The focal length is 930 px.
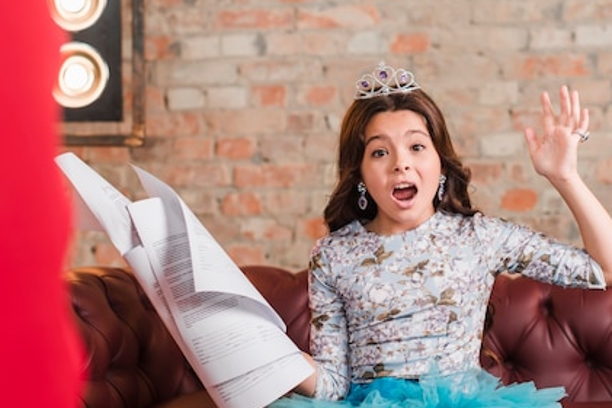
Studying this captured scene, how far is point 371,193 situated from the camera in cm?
181

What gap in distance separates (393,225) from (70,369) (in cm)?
157

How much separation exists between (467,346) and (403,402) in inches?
10.1

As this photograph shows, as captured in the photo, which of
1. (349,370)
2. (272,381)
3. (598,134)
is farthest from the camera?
(598,134)

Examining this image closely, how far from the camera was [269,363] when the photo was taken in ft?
4.11

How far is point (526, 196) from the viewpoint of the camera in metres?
2.58

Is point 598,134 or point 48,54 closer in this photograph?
point 48,54

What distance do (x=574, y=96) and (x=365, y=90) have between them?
1.86 feet

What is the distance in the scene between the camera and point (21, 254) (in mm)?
274

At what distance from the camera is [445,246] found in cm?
179

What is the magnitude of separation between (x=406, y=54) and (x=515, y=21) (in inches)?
12.4

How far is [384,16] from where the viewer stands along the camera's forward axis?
2644 mm

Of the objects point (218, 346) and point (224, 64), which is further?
point (224, 64)

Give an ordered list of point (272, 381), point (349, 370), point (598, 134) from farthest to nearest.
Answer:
point (598, 134)
point (349, 370)
point (272, 381)

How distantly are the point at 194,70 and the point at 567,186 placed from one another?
5.09 feet

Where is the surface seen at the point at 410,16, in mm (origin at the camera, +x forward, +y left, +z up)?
(2625, -295, 529)

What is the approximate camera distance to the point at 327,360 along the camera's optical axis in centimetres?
175

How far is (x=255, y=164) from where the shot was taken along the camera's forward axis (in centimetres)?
276

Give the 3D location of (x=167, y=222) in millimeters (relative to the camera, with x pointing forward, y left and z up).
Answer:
(1294, 189, -26)

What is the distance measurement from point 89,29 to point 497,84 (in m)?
1.21

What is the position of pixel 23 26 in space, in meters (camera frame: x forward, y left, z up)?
(0.27, 0.08, 0.05)

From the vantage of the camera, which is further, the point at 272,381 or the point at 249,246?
the point at 249,246

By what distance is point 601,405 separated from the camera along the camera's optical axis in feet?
6.68
